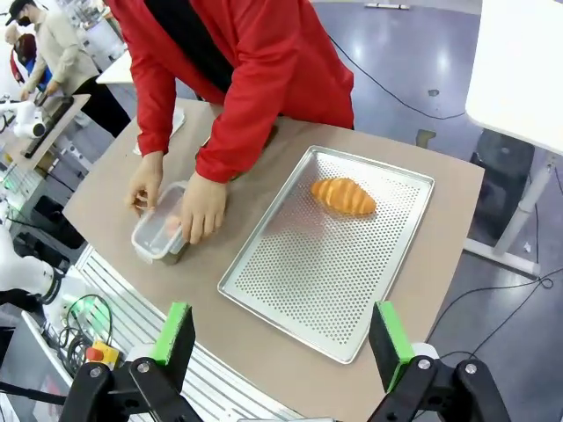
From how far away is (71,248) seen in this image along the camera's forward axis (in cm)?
192.2

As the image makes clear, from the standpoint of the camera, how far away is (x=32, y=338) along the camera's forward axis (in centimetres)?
83.1

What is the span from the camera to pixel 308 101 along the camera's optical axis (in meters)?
0.768

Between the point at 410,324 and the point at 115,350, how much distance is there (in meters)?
0.757

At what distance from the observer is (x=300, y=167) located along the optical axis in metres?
0.737

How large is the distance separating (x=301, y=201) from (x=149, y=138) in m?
0.393

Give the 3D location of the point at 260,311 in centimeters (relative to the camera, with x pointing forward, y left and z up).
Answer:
(59.2, 4.1, -18.0)

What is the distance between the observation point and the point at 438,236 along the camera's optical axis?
1.838ft

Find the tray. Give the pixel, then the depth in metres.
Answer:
(316, 272), 0.599 metres

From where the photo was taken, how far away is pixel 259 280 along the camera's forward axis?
628 mm

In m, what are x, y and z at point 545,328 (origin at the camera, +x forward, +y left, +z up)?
(1.017, -1.179, -0.498)

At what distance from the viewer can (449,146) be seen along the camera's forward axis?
5.512 ft

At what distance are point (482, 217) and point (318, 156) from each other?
1069 mm

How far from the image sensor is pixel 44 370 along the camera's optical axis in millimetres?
750

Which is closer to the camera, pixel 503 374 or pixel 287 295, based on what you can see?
pixel 287 295

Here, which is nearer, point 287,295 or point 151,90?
point 287,295

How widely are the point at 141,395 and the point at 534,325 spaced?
1570 mm

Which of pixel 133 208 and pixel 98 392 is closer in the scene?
pixel 98 392
